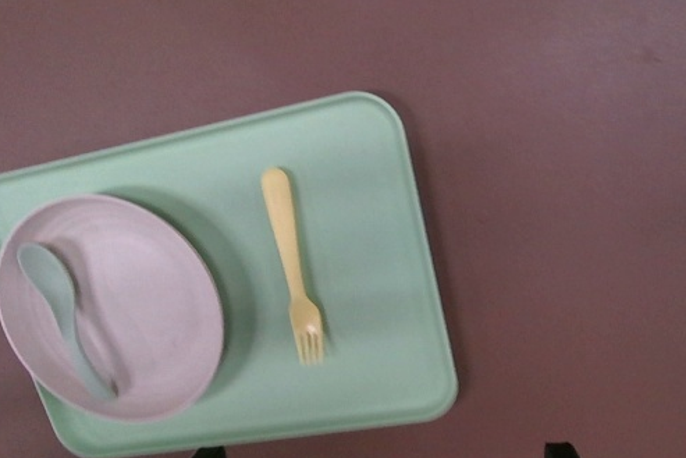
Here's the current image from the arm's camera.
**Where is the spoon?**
The spoon is in the pale pink dish.

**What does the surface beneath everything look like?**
It is a plain, smooth, brownish-purple surface.

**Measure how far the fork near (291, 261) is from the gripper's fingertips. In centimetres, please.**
About 28.4 centimeters.

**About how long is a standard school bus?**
A full-size school bus is roughly 11 to 12 metres long.

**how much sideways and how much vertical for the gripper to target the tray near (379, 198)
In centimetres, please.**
1.9 centimeters to the left and 7.4 centimeters up in the end effector's frame.

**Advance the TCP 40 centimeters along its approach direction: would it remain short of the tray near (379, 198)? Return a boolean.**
false

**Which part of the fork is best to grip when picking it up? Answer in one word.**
Handle

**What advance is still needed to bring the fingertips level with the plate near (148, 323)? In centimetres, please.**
29.2 centimeters along the approach axis.

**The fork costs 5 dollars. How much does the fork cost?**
5 dollars

